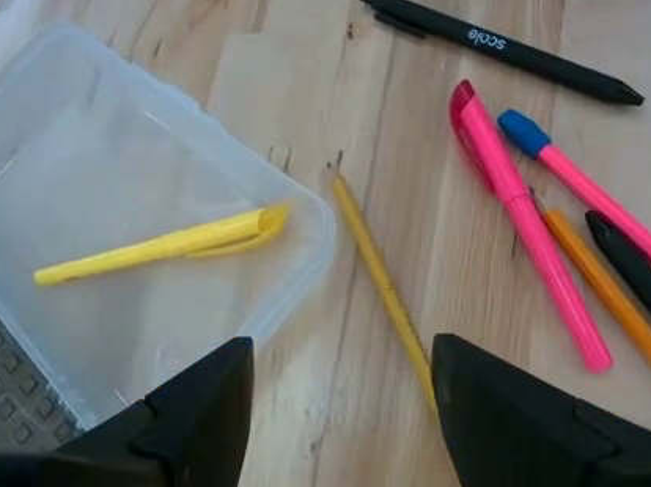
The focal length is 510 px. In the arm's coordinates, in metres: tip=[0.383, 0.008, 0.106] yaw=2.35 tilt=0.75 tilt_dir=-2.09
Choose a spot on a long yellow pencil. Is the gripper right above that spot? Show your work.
Long yellow pencil: at (346, 201)
Spot straight below the gripper: (392, 412)
Gap right in the image ≈ -0.013 m
Gap up in the image ≈ 0.095 m
Image right, in the arm's axes = (cos(yaw), sin(yaw)) = (cos(2.35), sin(2.35)) = (-0.703, 0.711)
Image up, in the arm's axes = (-sin(yaw), cos(yaw)) = (-0.711, -0.703)
Move = gap right × image right + gap up × image up = -0.013 × (-0.703, 0.711) + 0.095 × (-0.711, -0.703) = (-0.058, -0.076) m
Goal = tip + move = (0.383, 0.008) + (-0.058, -0.076) = (0.325, -0.068) m
Distance to move = √((-0.058)² + (-0.076)²) = 0.096 m
Lined up (within 0.02 m)? 0.096 ≥ 0.02, so no
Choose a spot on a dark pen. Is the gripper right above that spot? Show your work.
Dark pen: at (401, 14)
Spot straight below the gripper: (392, 412)
Gap right in the image ≈ 0.021 m
Gap up in the image ≈ 0.193 m
Image right, in the arm's axes = (cos(yaw), sin(yaw)) = (cos(2.35), sin(2.35)) = (-0.703, 0.711)
Image up, in the arm's axes = (-sin(yaw), cos(yaw)) = (-0.711, -0.703)
Move = gap right × image right + gap up × image up = 0.021 × (-0.703, 0.711) + 0.193 × (-0.711, -0.703) = (-0.152, -0.121) m
Goal = tip + move = (0.383, 0.008) + (-0.152, -0.121) = (0.231, -0.113) m
Distance to move = √((-0.152)² + (-0.121)²) = 0.194 m
Lined up (within 0.02 m)? 0.194 ≥ 0.02, so no
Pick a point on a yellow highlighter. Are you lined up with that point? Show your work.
Yellow highlighter: at (235, 234)
Spot straight below the gripper: (392, 412)
Gap right in the image ≈ -0.064 m
Gap up in the image ≈ 0.080 m
Image right, in the arm's axes = (cos(yaw), sin(yaw)) = (cos(2.35), sin(2.35)) = (-0.703, 0.711)
Image up, in the arm's axes = (-sin(yaw), cos(yaw)) = (-0.711, -0.703)
Move = gap right × image right + gap up × image up = -0.064 × (-0.703, 0.711) + 0.080 × (-0.711, -0.703) = (-0.012, -0.102) m
Goal = tip + move = (0.383, 0.008) + (-0.012, -0.102) = (0.371, -0.094) m
Distance to move = √((-0.012)² + (-0.102)²) = 0.103 m
Lined up (within 0.02 m)? 0.103 ≥ 0.02, so no
